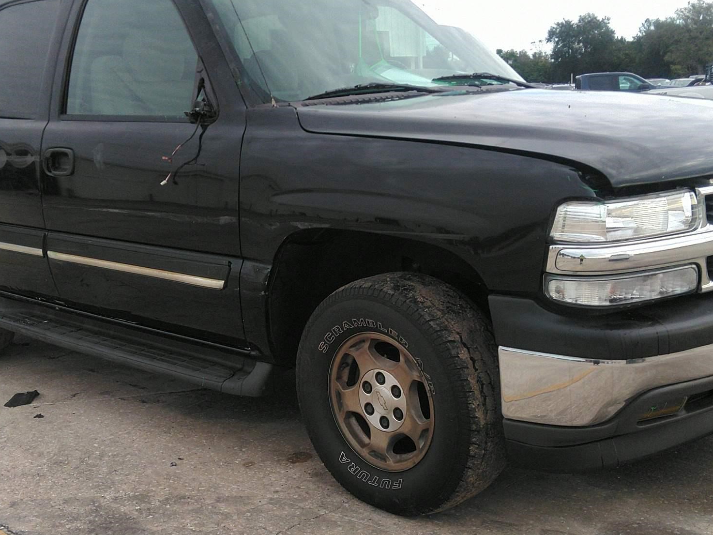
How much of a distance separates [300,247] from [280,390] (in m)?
1.42

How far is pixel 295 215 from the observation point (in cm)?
337

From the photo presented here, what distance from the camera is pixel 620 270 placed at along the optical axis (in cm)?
277

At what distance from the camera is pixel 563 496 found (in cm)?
350

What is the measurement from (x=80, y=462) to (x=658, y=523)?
7.54ft

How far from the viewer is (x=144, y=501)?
3.54 metres

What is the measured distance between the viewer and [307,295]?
3.69 metres

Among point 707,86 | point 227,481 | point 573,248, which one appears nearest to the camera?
point 573,248

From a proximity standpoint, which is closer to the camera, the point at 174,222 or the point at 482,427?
the point at 482,427

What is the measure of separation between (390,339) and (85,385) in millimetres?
2453

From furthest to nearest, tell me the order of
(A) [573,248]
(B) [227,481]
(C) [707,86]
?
(C) [707,86]
(B) [227,481]
(A) [573,248]

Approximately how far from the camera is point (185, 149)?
372cm

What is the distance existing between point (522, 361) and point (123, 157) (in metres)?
1.97

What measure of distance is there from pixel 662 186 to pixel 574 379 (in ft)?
2.07

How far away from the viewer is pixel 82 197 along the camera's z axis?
418 centimetres

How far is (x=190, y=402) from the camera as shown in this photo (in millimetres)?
4689

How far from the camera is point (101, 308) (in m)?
4.38

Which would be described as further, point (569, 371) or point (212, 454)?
point (212, 454)

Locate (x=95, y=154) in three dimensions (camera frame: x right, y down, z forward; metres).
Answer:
(-1.11, -0.48, 4.07)

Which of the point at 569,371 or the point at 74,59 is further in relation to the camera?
the point at 74,59

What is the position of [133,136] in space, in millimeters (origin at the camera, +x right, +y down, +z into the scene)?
(-918, -535, 3936)

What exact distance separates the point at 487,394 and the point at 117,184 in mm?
1880

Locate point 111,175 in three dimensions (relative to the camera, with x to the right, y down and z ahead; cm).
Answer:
(-103, -38, 402)
